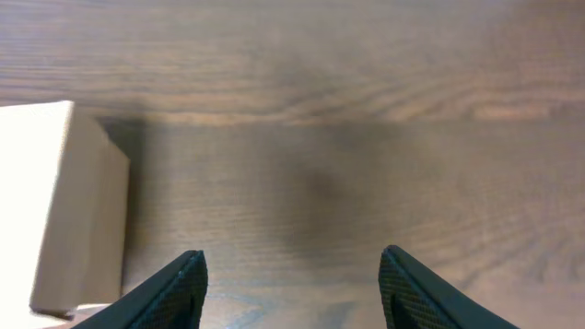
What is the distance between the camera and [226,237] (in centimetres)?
27.3

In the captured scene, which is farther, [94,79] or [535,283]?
[94,79]

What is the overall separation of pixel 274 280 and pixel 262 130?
15.2cm

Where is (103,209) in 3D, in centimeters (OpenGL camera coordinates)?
(-14.8, -3.5, -23.2)

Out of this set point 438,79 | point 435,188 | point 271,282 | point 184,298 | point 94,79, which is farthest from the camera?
point 438,79

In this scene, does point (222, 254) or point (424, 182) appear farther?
point (424, 182)

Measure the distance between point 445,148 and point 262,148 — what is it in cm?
20.1

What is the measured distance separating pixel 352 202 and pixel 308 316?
0.111 m

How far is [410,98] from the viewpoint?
356 millimetres

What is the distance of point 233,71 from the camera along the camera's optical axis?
13.92 inches

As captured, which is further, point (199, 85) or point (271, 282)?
point (199, 85)

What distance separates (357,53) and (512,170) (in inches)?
8.72

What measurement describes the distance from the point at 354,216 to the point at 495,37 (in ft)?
1.112

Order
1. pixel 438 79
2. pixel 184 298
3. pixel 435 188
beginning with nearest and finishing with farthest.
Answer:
pixel 184 298
pixel 435 188
pixel 438 79

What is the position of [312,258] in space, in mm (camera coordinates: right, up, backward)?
(18, -85, -271)

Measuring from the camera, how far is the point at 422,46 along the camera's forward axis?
1.292 feet

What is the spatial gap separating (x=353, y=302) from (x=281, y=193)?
0.117 m

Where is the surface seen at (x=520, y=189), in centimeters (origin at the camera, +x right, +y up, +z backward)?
(24.2, -2.6, -31.5)

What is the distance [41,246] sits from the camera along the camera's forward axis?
6.40 inches

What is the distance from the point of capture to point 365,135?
0.329 meters

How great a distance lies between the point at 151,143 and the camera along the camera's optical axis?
1.007ft

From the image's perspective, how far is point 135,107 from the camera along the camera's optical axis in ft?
1.060

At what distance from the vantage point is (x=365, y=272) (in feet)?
0.884
